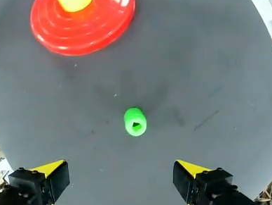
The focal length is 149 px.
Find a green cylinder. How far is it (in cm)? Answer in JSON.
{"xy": [134, 122], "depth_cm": 16.8}
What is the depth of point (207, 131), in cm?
22.1
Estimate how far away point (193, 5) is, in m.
0.187
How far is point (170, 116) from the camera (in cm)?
21.8
